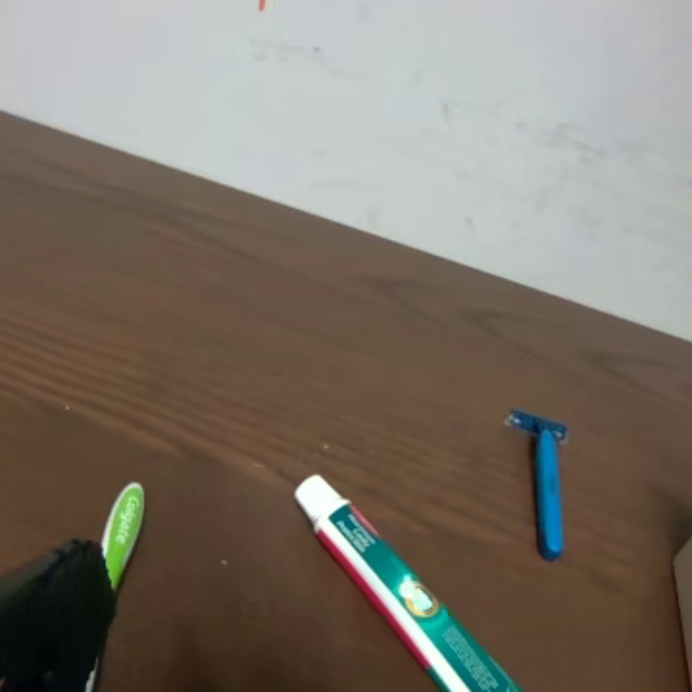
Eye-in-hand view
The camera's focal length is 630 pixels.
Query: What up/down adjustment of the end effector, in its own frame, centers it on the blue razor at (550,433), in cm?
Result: Down 14.9 cm.
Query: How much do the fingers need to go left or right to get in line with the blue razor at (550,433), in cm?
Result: Right 10.0 cm.
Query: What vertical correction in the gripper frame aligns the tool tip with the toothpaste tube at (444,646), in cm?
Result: Down 14.9 cm.
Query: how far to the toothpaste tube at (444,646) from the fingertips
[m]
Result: 0.183 m.
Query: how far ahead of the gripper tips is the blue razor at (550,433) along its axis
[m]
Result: 0.259 m.
